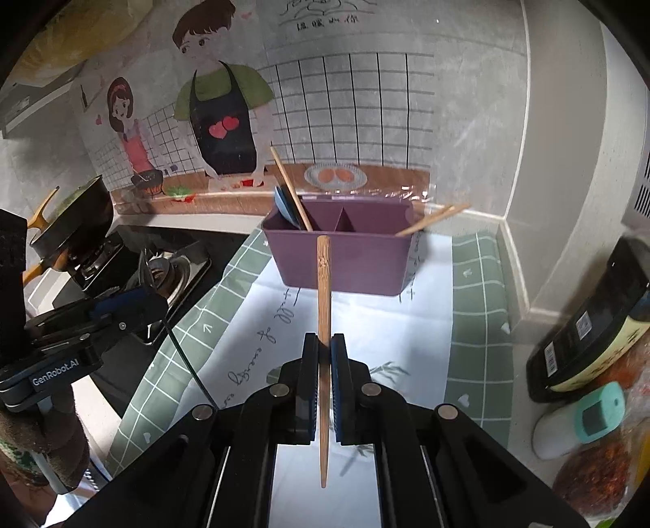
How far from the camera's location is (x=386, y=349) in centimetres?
28.6

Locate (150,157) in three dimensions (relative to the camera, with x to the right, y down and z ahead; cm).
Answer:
(-49.2, -33.7, 52.6)

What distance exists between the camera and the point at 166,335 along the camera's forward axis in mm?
334

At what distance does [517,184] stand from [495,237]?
104 millimetres

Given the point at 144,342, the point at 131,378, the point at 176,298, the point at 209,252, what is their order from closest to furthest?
the point at 131,378
the point at 144,342
the point at 176,298
the point at 209,252

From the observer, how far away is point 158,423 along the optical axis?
0.751 feet

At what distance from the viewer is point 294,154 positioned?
416 millimetres

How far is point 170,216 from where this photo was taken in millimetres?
642

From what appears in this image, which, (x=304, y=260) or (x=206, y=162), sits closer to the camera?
(x=304, y=260)

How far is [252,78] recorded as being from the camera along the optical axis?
1.043ft

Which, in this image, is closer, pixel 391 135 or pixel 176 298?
pixel 391 135

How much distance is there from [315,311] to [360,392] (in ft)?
0.863

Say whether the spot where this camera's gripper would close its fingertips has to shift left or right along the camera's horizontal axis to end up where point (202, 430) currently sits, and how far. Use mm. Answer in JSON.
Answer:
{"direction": "left", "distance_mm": 36}

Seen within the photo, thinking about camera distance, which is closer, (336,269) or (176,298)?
(336,269)

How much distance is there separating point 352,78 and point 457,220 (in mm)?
289

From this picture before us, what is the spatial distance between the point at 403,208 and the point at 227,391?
32.5 centimetres

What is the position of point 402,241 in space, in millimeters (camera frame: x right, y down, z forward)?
(87, -38, 267)

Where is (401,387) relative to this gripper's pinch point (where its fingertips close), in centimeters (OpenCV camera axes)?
(8.5, 8.8, 12.1)

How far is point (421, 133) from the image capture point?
313 millimetres

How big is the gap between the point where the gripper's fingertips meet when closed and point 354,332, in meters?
0.187

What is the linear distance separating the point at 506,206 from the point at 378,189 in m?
0.232

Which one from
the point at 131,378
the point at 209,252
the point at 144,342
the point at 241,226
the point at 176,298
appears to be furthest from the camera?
the point at 241,226

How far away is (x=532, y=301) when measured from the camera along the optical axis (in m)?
0.223

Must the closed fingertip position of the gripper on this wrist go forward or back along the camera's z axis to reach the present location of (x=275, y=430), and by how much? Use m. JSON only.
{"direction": "back", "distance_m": 0.064}

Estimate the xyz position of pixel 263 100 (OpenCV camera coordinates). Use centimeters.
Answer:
(-10.6, -30.5, 34.9)

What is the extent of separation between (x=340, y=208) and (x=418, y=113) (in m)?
0.190

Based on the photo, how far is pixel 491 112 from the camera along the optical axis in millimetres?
239
